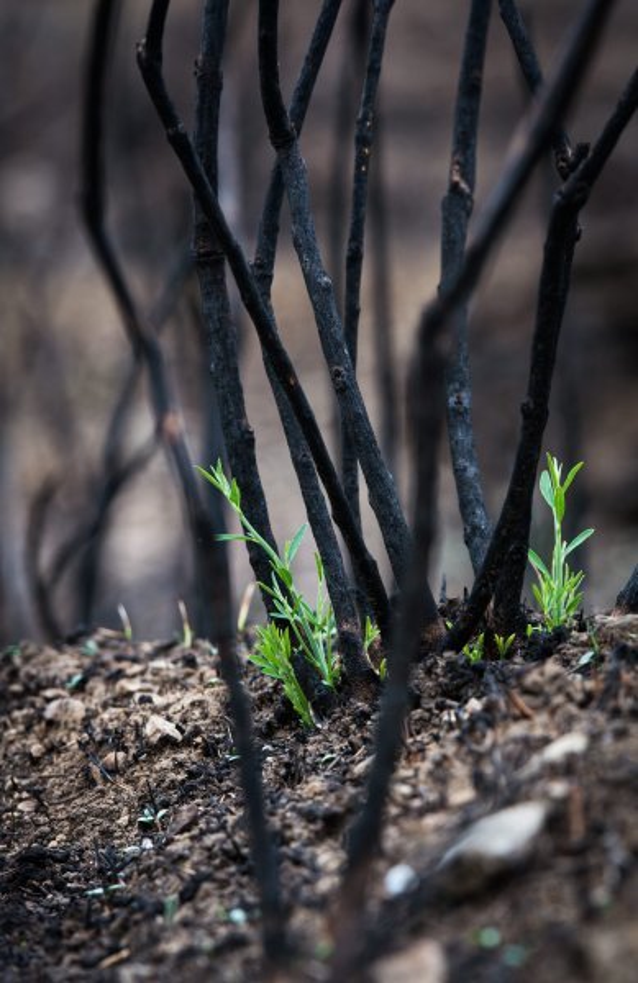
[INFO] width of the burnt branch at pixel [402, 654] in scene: 14 millimetres.
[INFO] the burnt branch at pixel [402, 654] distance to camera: 641 millimetres.
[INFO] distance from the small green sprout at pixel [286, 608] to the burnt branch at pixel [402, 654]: 233 millimetres.
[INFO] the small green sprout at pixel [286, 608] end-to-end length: 138 millimetres.
